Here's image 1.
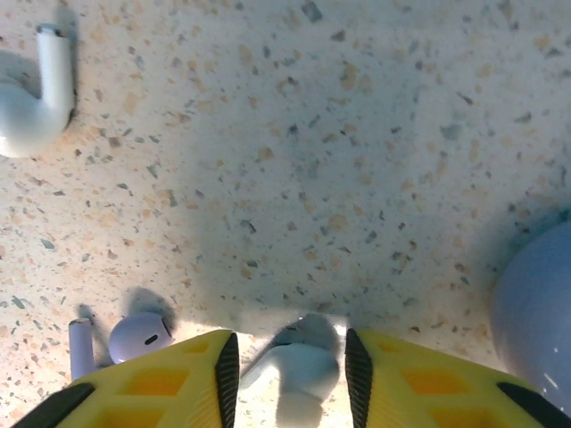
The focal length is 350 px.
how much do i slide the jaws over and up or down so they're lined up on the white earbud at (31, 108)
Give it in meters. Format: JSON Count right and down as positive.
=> {"right_m": -0.064, "down_m": -0.059}
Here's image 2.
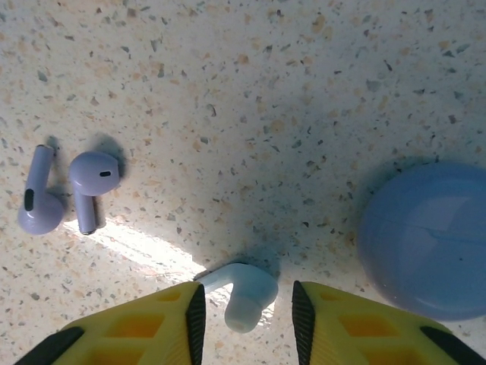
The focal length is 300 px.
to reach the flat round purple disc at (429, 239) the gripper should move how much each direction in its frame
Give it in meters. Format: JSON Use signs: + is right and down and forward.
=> {"right_m": 0.051, "down_m": -0.022, "forward_m": 0.000}
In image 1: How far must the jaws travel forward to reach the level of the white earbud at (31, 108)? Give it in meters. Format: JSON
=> {"value_m": 0.019}
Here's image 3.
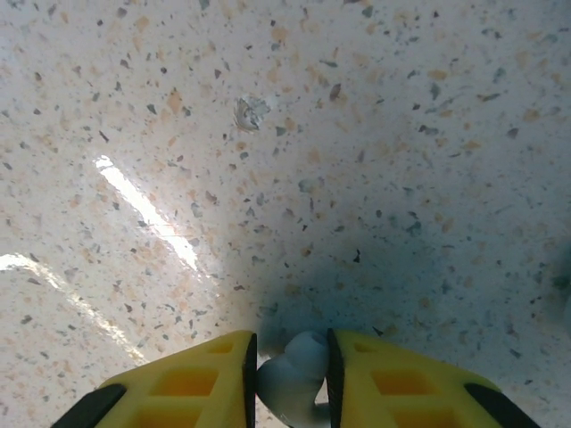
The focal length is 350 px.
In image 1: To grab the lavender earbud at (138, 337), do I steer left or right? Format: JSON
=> {"value": "left"}
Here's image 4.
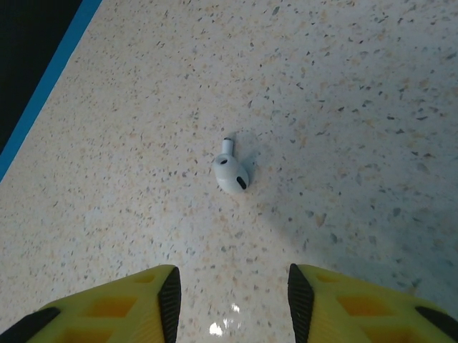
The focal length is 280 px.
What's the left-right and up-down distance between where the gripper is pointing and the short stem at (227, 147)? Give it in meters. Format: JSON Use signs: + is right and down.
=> {"right_m": -0.003, "down_m": -0.017}
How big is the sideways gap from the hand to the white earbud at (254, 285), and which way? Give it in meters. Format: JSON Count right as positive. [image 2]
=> {"right_m": 0.002}
